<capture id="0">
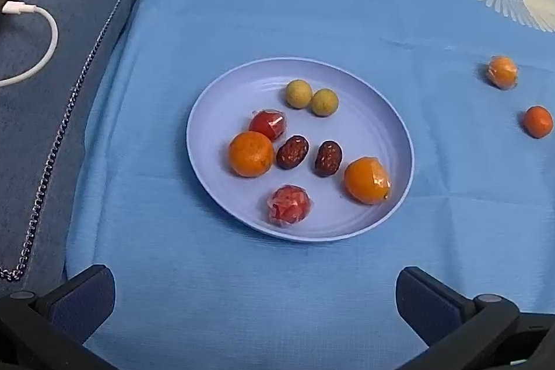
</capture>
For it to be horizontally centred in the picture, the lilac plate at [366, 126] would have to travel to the left.
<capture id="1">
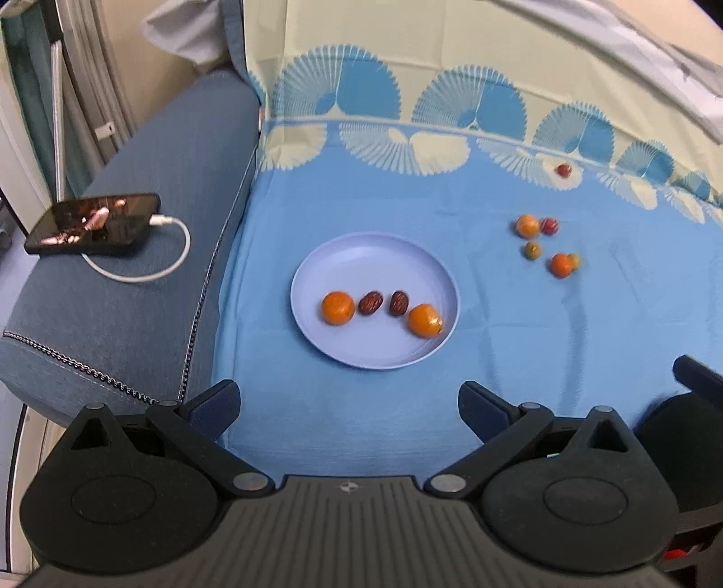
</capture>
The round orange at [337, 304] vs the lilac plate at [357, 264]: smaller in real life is the round orange.
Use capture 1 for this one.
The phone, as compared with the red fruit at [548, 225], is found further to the left in the image.
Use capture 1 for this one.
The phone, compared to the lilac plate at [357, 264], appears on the left side in the image.
